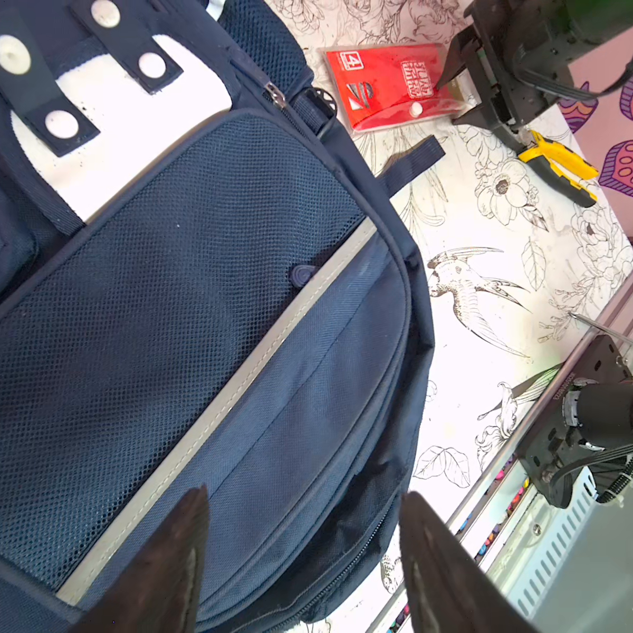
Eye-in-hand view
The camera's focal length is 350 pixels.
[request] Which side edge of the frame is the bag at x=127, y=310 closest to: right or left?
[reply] left
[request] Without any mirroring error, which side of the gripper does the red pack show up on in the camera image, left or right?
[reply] right
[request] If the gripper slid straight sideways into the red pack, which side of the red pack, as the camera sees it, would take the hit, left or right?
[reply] left
